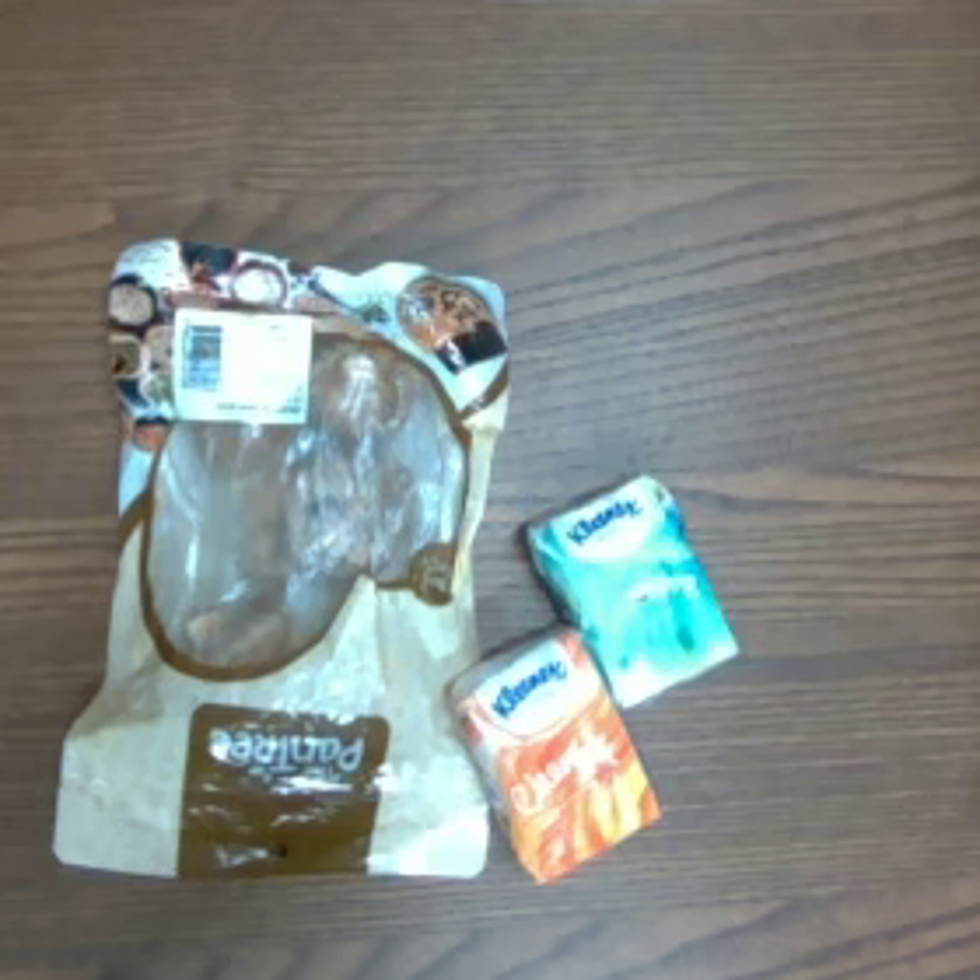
Relative to the camera, the orange tissue pack at 554,757 sits at a depth of 39.9cm.
Relative to the camera, the brown snack bag at 271,589 sits at a depth of 41.0cm.
Relative to the camera, the teal tissue pack at 631,589 sits at a depth of 41.3cm.
Relative to the camera, the white barcode sticker at 239,365 sits at a depth of 41.0cm.
The white barcode sticker at 239,365 is approximately 5.0cm in width.
